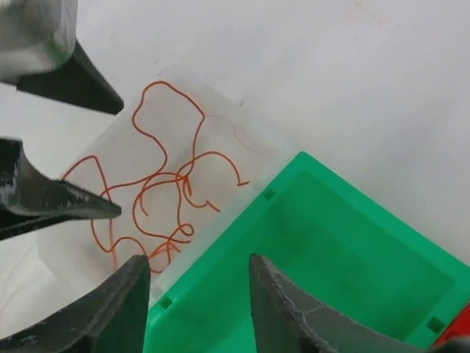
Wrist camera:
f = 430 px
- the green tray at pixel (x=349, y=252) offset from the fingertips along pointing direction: 9 centimetres
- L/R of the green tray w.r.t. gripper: right
